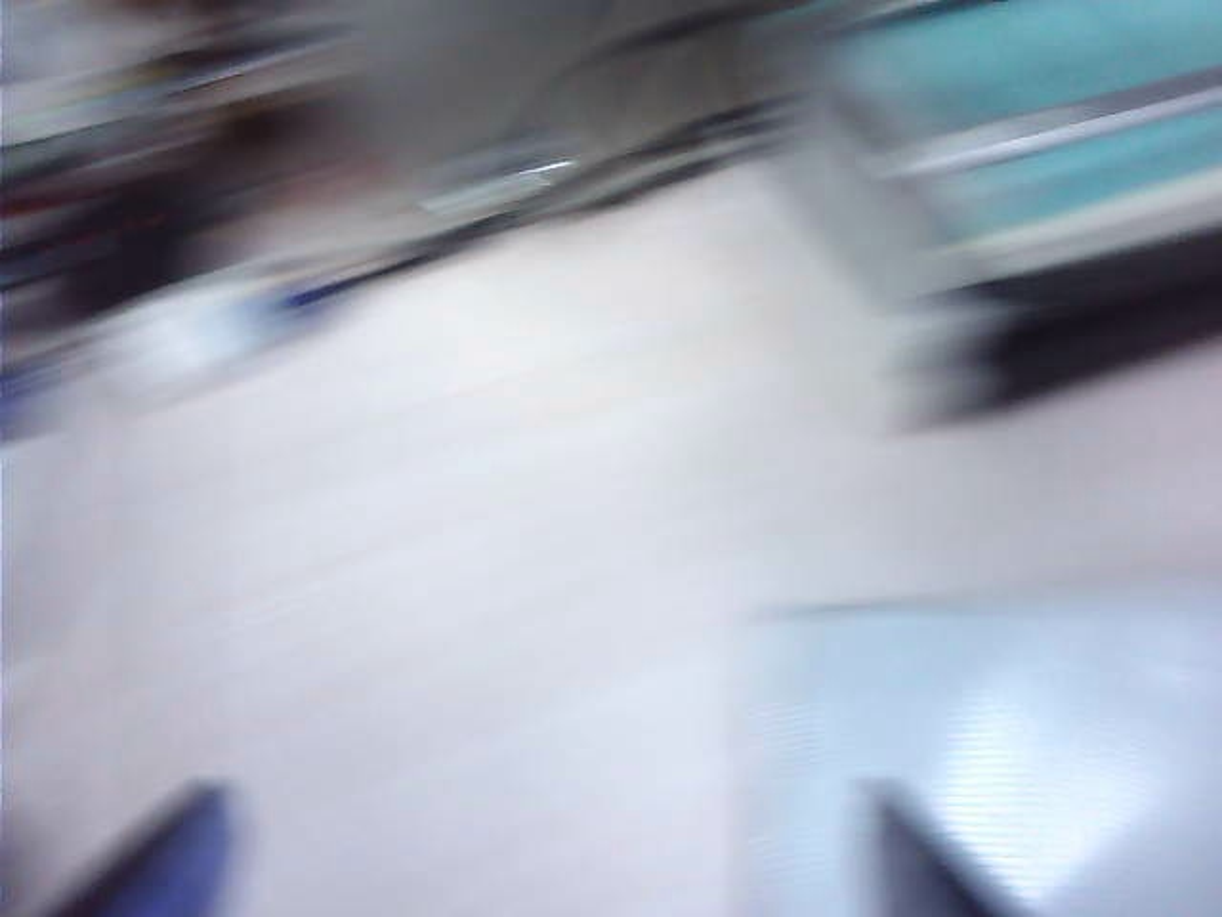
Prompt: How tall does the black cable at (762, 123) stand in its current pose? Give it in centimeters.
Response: Around 4.5 cm

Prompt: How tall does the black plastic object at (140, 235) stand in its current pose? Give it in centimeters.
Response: Around 3.7 cm

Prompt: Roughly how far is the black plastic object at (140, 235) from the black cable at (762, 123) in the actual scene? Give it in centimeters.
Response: Around 33.5 cm

